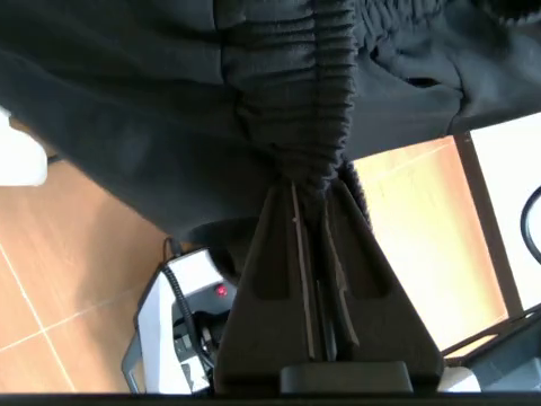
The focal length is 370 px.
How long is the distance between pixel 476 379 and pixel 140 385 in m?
0.975

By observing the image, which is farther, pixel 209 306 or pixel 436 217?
pixel 436 217

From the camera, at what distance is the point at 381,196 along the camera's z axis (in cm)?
140.7

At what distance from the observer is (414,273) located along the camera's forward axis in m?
1.433

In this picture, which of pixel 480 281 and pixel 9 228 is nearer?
pixel 9 228

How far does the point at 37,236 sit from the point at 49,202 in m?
0.108

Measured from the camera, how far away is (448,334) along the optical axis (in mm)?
1466

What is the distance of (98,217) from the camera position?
3.802 feet

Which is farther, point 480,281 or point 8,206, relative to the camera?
point 480,281

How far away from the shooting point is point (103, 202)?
116.1cm

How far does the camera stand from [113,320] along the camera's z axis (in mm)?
1161

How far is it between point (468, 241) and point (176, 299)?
118.7 centimetres

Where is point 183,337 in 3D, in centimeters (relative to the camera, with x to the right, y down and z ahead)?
(-26.1, 40.1, 109.3)

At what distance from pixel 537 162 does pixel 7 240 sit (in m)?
1.673

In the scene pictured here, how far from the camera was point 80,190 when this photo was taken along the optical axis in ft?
3.763

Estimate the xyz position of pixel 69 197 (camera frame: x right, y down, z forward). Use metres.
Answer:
(-0.623, -0.016, 1.139)

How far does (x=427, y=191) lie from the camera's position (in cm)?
146.7

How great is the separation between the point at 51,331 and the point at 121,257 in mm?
295

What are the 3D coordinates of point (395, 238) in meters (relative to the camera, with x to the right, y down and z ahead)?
(0.482, 0.138, 1.416)

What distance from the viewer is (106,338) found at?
115.3 cm

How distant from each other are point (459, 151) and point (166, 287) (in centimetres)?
122.9
